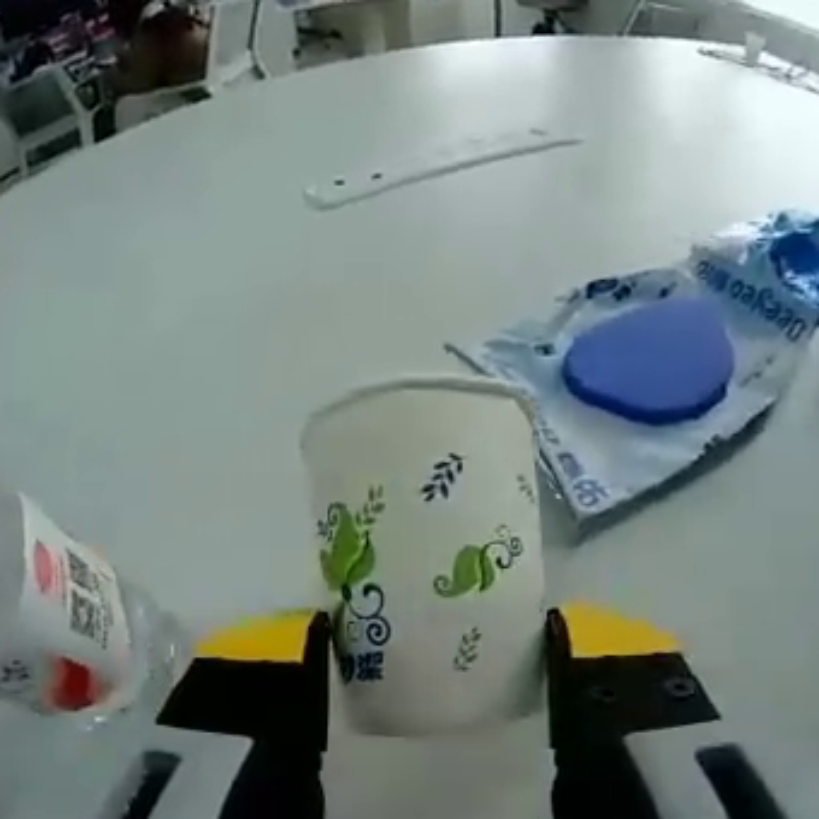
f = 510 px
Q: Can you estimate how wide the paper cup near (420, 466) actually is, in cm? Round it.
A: About 5 cm
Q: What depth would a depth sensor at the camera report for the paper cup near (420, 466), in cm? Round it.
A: About 10 cm
